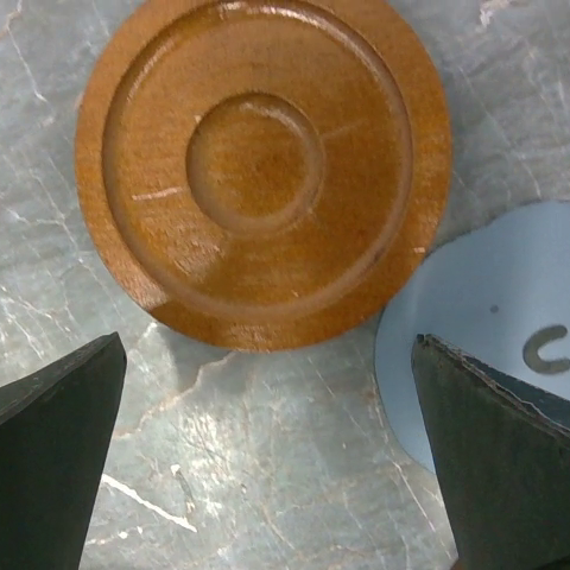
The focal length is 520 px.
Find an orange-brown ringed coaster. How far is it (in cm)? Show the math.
Pixel: (265, 147)
Edge pixels: (77, 175), (449, 175)
Size in the image = 449 − 77 = 372 px
Real size ≈ 10.8 cm
Depth = focal length × real size / size in the image = 520 × 10.8 / 372 = 15.1 cm
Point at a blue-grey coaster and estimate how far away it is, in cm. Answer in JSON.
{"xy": [545, 293], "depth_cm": 14.6}
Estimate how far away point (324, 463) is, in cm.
16.7
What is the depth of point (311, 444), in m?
0.167
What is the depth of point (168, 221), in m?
0.156
